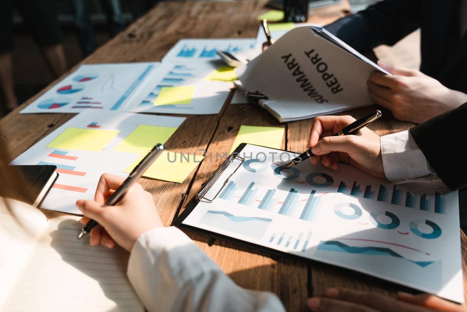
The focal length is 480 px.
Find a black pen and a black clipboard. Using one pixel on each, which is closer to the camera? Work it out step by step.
Black pen: pixel (342, 132), depth ≈ 53.2 cm
Black clipboard: pixel (264, 248), depth ≈ 43.2 cm
Depths: 43.2 < 53.2
Closer to the camera: black clipboard
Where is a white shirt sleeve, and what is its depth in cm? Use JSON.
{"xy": [405, 159], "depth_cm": 50.7}
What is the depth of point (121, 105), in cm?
71.1
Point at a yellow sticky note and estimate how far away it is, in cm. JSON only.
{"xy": [170, 166], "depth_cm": 56.0}
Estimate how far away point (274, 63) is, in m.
0.70
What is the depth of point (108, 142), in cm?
61.3
